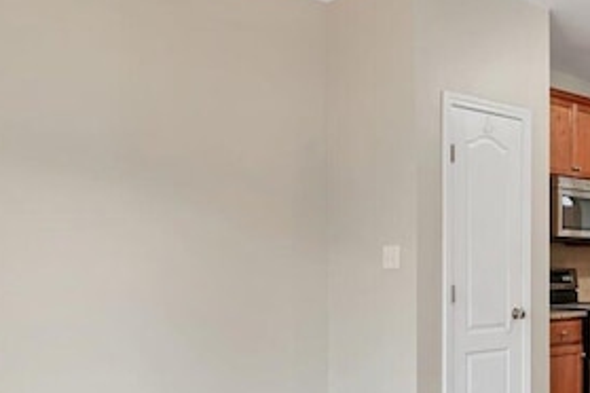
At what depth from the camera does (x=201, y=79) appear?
3.64m

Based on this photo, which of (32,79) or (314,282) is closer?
(32,79)

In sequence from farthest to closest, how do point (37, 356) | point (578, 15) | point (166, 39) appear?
point (578, 15) > point (166, 39) > point (37, 356)

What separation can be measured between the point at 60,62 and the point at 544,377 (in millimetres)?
3241

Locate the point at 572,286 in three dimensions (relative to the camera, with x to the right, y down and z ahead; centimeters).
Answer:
(218, 71, 516)

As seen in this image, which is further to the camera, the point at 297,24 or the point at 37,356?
the point at 297,24

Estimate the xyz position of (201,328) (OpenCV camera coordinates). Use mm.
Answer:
(-491, 707, 3496)

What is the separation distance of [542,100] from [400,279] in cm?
158

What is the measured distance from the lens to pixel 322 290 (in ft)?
13.1

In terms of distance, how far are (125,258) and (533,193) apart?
95.9 inches

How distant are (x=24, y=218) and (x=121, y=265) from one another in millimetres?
498

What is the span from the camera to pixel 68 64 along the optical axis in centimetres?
324

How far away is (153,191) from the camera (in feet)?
11.2

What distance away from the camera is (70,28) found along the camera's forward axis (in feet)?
10.7

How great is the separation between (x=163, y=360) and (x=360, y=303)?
1144 millimetres

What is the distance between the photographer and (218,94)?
3.69 metres

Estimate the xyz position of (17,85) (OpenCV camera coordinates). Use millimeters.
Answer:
(-1244, -487, 3104)

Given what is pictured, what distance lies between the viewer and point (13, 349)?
9.69 feet

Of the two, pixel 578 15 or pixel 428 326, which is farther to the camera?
pixel 578 15

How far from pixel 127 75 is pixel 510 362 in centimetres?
267

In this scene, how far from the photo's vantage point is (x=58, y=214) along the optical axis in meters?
3.13

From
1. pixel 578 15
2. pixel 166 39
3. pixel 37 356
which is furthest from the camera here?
pixel 578 15

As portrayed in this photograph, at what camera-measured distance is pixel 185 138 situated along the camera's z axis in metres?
3.54
